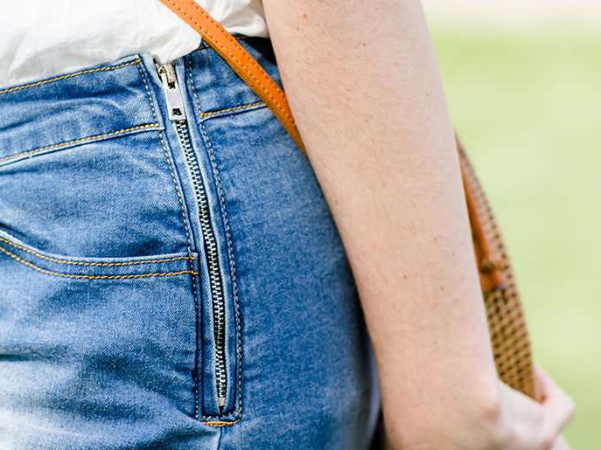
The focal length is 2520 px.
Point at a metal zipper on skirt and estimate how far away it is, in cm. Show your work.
Location: (206, 228)
Edge pixels: (170, 60), (220, 410)
Apparent size = √((220 - 170)² + (410 - 60)²) = 354 px
Actual size ≈ 16.6 cm
Depth = focal length · actual size / apparent size = 2520 · 16.6 / 354 = 118.2 cm
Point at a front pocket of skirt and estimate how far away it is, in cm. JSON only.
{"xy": [73, 259], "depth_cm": 117.2}
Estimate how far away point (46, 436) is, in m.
1.172
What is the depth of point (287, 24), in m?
1.201
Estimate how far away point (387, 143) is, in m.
1.215
